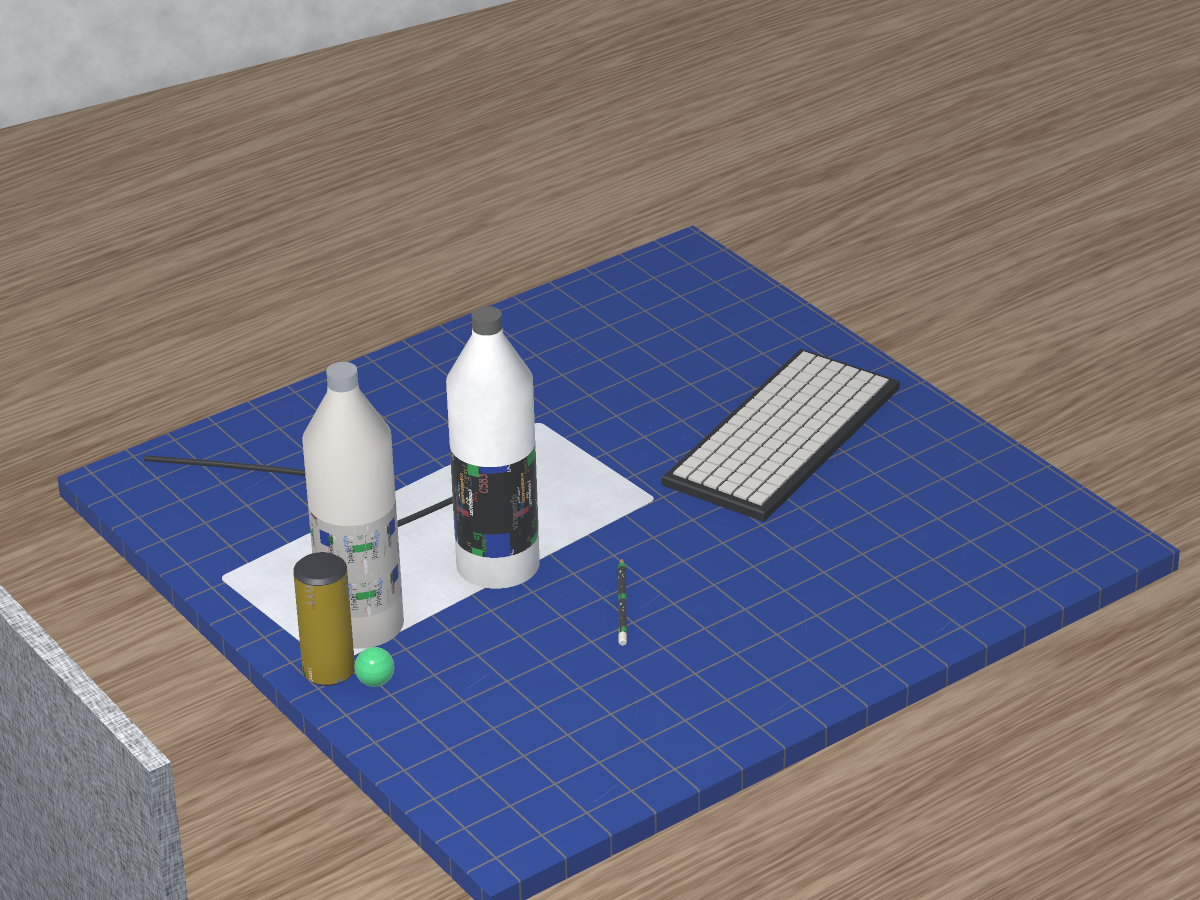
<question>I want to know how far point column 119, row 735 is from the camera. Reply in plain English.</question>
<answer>Point column 119, row 735 is at a depth of 2.64 meters.</answer>
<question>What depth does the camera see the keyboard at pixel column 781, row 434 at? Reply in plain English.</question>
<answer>From the lens, the keyboard at pixel column 781, row 434 is about 3.52 meters away.</answer>
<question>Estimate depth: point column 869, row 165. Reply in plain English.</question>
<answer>From where the picture was taken, point column 869, row 165 is about 5.42 meters away.</answer>
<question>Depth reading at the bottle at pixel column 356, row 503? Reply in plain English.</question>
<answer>From the lens, the bottle at pixel column 356, row 503 is about 3.15 meters away.</answer>
